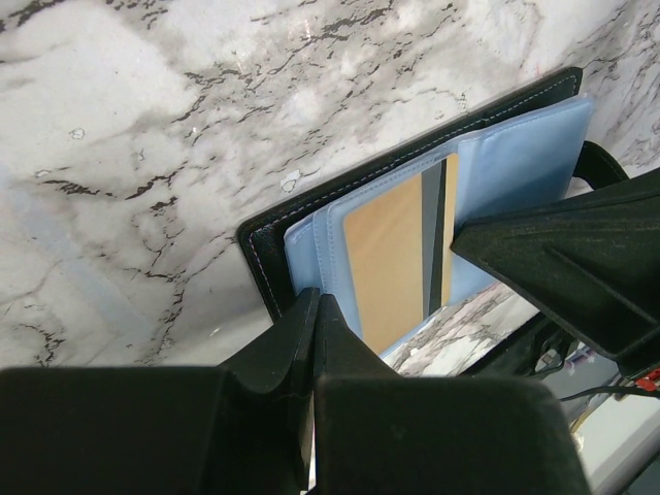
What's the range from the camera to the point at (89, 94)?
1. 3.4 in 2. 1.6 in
1.
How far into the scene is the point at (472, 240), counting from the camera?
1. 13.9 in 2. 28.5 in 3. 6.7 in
3.
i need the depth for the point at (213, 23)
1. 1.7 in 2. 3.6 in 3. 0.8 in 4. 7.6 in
2.
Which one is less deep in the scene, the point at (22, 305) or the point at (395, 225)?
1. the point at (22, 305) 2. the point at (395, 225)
1.
